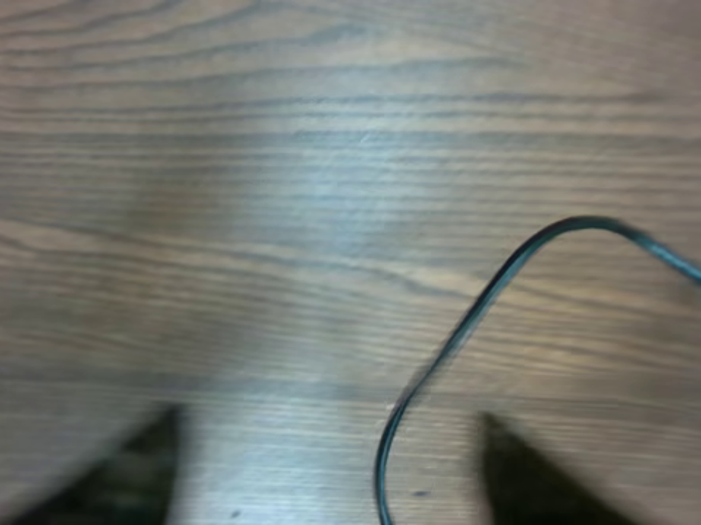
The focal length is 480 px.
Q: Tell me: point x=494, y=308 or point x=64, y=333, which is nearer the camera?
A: Point x=64, y=333 is the nearer one.
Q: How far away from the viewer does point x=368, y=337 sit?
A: 26.9 cm from the camera.
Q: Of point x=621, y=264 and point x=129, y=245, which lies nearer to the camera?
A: That would be point x=129, y=245.
